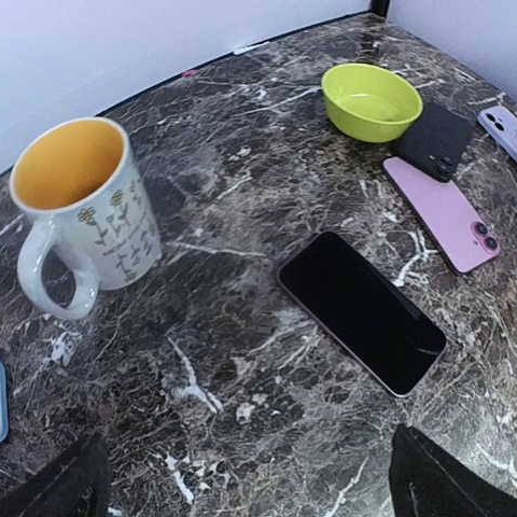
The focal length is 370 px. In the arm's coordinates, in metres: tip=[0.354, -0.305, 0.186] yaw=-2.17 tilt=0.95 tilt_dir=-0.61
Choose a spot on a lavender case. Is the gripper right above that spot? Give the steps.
Lavender case: at (448, 215)
Where the gripper would land: (247, 456)
Error right in the image ≈ 0.204 m
Error up in the image ≈ 0.203 m
Image right, in the arm's axes = (cos(yaw), sin(yaw)) = (cos(-2.17), sin(-2.17)) = (-0.564, -0.826)
Image up, in the arm's axes = (-sin(yaw), cos(yaw)) = (0.826, -0.564)
Move = error right × image right + error up × image up = 0.204 × (-0.564, -0.826) + 0.203 × (0.826, -0.564) = (0.053, -0.283) m
New position = tip + move = (0.354, -0.305) + (0.053, -0.283) = (0.407, -0.588) m
Length of the move = √(0.053² + (-0.283)²) = 0.288 m
Lined up (within 0.02 m)? 0.288 ≥ 0.02, so no
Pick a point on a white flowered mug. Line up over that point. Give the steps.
White flowered mug: at (74, 182)
Where the gripper would land: (247, 456)
Error right in the image ≈ -0.135 m
Error up in the image ≈ 0.191 m
Image right, in the arm's axes = (cos(yaw), sin(yaw)) = (cos(-2.17), sin(-2.17)) = (-0.564, -0.826)
Image up, in the arm's axes = (-sin(yaw), cos(yaw)) = (0.826, -0.564)
Move = error right × image right + error up × image up = -0.135 × (-0.564, -0.826) + 0.191 × (0.826, -0.564) = (0.234, 0.004) m
New position = tip + move = (0.354, -0.305) + (0.234, 0.004) = (0.588, -0.301) m
Length of the move = √(0.234² + 0.004²) = 0.234 m
Lined up before moving (within 0.02 m)? 0.234 ≥ 0.02, so no
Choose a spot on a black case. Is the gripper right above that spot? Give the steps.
Black case: at (434, 144)
Where the gripper would land: (247, 456)
Error right in the image ≈ 0.218 m
Error up in the image ≈ 0.299 m
Image right, in the arm's axes = (cos(yaw), sin(yaw)) = (cos(-2.17), sin(-2.17)) = (-0.564, -0.826)
Image up, in the arm's axes = (-sin(yaw), cos(yaw)) = (0.826, -0.564)
Move = error right × image right + error up × image up = 0.218 × (-0.564, -0.826) + 0.299 × (0.826, -0.564) = (0.124, -0.349) m
New position = tip + move = (0.354, -0.305) + (0.124, -0.349) = (0.478, -0.654) m
Length of the move = √(0.124² + (-0.349)²) = 0.370 m
Lined up (within 0.02 m)? 0.370 ≥ 0.02, so no
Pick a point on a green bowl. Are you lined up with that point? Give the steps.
Green bowl: at (372, 102)
Where the gripper would land: (247, 456)
Error right in the image ≈ 0.155 m
Error up in the image ≈ 0.363 m
Image right, in the arm's axes = (cos(yaw), sin(yaw)) = (cos(-2.17), sin(-2.17)) = (-0.564, -0.826)
Image up, in the arm's axes = (-sin(yaw), cos(yaw)) = (0.826, -0.564)
Move = error right × image right + error up × image up = 0.155 × (-0.564, -0.826) + 0.363 × (0.826, -0.564) = (0.212, -0.333) m
New position = tip + move = (0.354, -0.305) + (0.212, -0.333) = (0.566, -0.638) m
Length of the move = √(0.212² + (-0.333)²) = 0.395 m
Lined up (within 0.02 m)? 0.395 ≥ 0.02, so no
